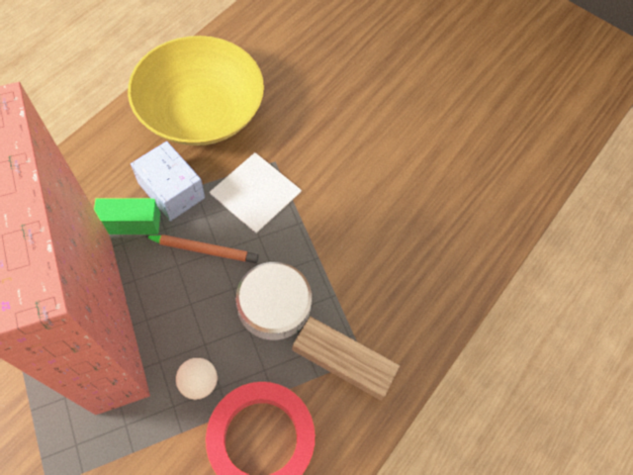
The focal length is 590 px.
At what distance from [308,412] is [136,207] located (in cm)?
30.9

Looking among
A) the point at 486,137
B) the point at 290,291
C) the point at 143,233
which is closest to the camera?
the point at 290,291

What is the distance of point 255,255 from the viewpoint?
71.0 cm

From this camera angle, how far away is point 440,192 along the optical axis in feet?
2.554

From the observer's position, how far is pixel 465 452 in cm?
146.1

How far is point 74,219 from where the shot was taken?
521 millimetres

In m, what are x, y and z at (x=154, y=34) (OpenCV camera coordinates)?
(-0.540, -0.679, 1.981)

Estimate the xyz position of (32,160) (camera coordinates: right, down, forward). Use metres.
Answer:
(-0.210, -0.056, 0.437)

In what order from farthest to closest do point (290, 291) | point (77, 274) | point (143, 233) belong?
1. point (143, 233)
2. point (290, 291)
3. point (77, 274)

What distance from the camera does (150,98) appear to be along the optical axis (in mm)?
793

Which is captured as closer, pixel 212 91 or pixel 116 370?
pixel 116 370

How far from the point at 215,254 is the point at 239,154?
150mm

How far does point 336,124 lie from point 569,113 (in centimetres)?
33.6

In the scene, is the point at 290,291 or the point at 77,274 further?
the point at 290,291

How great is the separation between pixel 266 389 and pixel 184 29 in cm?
166.4

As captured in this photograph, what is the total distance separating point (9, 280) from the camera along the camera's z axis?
15.61 inches

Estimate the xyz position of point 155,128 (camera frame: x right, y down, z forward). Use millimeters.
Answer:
(-207, -141, 764)

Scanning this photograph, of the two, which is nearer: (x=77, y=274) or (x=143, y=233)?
(x=77, y=274)

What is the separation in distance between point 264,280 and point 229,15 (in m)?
0.446

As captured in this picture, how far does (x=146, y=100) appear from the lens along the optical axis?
0.787 m

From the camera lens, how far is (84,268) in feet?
1.625

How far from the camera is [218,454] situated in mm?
600

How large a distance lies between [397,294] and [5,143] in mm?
448
